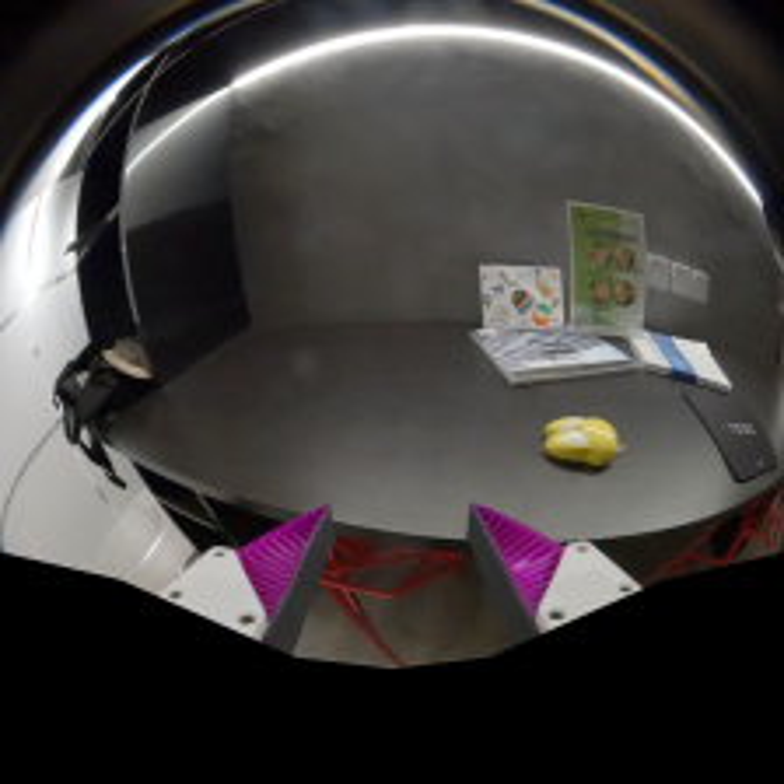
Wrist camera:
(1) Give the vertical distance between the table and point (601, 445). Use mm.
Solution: Its height is 26 mm.
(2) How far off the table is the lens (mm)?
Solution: The camera is at 238 mm.
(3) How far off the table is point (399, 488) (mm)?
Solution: It's 0 mm up.
